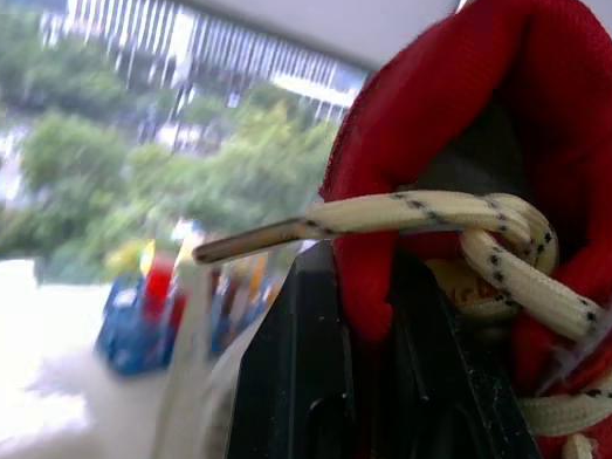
<question>In the actual world, the spot at [413, 186] is how far from the spot at [525, 401]?</question>
<answer>0.039 meters</answer>
<question>Report the depth value at the spot at [485, 360].</question>
<answer>0.062 meters</answer>
<question>Give me the depth of the spot at [82, 69].</question>
<answer>0.694 meters</answer>
<question>How do the spot at [88, 73] and the spot at [432, 349] compare, which is closer to the camera?</question>
<answer>the spot at [432, 349]</answer>
